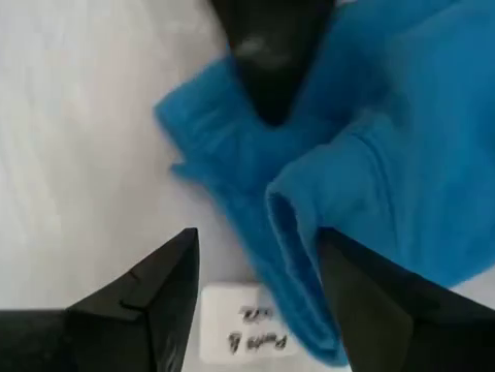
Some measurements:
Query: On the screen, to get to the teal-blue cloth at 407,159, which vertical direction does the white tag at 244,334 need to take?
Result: up
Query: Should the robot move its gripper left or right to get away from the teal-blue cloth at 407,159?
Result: left
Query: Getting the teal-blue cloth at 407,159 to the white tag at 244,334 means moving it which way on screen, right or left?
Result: left
